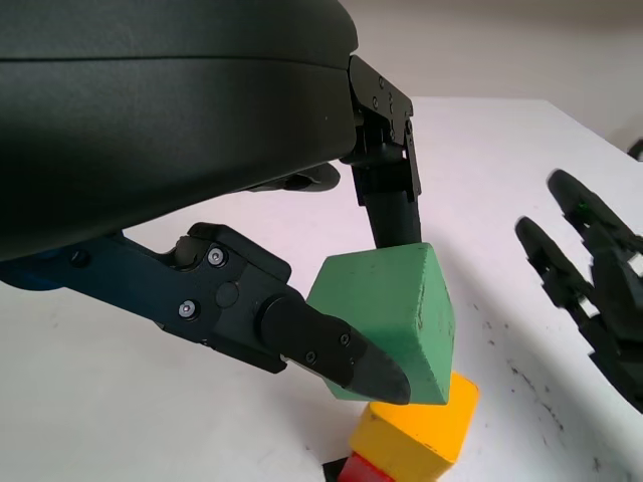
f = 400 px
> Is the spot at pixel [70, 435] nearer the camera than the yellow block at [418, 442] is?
No.
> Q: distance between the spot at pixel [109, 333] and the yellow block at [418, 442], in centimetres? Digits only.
23.3
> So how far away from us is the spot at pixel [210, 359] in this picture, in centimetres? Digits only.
28.8
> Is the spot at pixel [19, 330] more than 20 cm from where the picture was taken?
Yes.
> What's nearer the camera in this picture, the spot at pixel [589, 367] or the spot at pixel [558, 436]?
spot at pixel [558, 436]
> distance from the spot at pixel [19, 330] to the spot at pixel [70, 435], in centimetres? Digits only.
9.3
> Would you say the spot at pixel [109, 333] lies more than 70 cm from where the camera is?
No.
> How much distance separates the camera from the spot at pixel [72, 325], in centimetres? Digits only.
29.1
